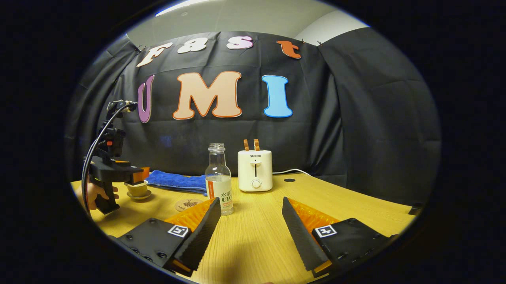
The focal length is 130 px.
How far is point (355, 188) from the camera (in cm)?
55.9
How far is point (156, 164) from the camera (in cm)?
61.8
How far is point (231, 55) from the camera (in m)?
0.63
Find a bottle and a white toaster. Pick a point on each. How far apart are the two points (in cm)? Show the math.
Bottle: pixel (218, 184), depth ≈ 27.0 cm
White toaster: pixel (253, 160), depth ≈ 43.8 cm
Offset across the image ≈ 9.3 cm
Depth offset = 43.8 − 27.0 = 16.8 cm
Distance = √(offset across the image² + depth offset²) = √(9.3² + 16.8²) = 19.2 cm
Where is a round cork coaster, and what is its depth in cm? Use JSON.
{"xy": [183, 204], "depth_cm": 30.4}
